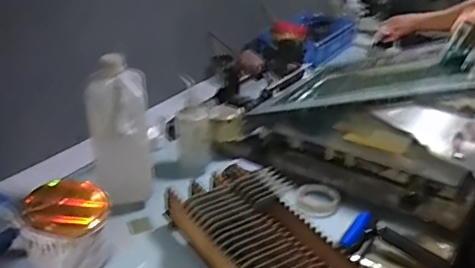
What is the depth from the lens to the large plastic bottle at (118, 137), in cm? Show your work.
Edge pixels: (113, 52), (122, 204)
Real span across the view: about 30.6 cm
Apparent span = sqrt((122 - 113)^2 + (204 - 52)^2) = 152 px
Focal length: about 490 px
Depth = focal length * real span / apparent span = 490 * 30.6 / 152 = 98.6 cm
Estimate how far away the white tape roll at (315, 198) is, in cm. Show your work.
Edge pixels: (295, 200), (340, 200)
Real span across the view: about 9.5 cm
Apparent span = 340 - 295 = 45 px
Depth = focal length * real span / apparent span = 490 * 9.5 / 45 = 103.4 cm
